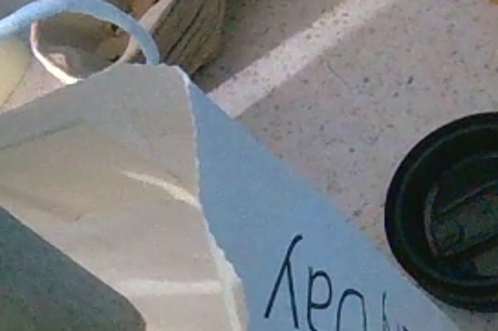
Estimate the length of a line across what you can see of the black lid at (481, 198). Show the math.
True size ≈ 9.1 cm
Opposite edges: (479, 309), (483, 114)
Size in pixels = √((483 − 479)² + (309 − 114)²) = 195 px
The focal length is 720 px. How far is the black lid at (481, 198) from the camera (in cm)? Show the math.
Distance = focal length × true size ÷ size in pixels = 720 × 9.1 ÷ 195 = 33.6 cm
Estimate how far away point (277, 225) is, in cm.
12.2
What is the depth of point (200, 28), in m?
0.426
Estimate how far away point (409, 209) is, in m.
0.346
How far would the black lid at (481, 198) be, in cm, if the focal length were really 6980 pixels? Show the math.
Distance = focal length × true size ÷ size in pixels = 6980 × 9.1 ÷ 195 = 325.7 cm
